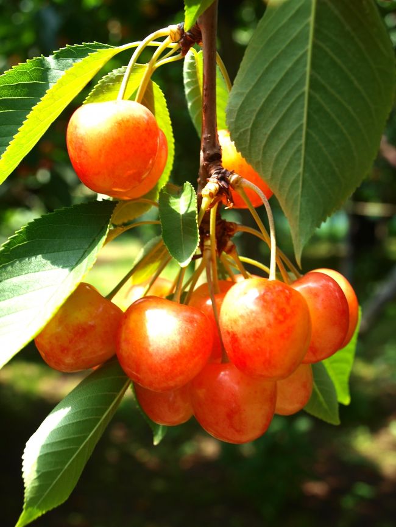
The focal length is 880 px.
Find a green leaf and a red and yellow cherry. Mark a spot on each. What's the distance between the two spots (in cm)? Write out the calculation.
Green leaf: pixel (69, 440), depth ≈ 22.2 cm
Red and yellow cherry: pixel (265, 328), depth ≈ 20.4 cm
Gap in the image plane ≈ 5.7 cm
Depth gap = 22.2 − 20.4 = 1.8 cm
Total distance = √(gap in the image plane² + depth gap²) = √(5.7² + 1.8²) = 6.0 cm
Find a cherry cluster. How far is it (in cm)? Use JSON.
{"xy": [211, 326], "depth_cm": 22.0}
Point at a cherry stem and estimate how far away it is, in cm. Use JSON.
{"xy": [256, 217], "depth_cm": 22.6}
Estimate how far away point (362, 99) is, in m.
0.192
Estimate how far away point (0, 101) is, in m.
0.231
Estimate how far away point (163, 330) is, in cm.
21.1
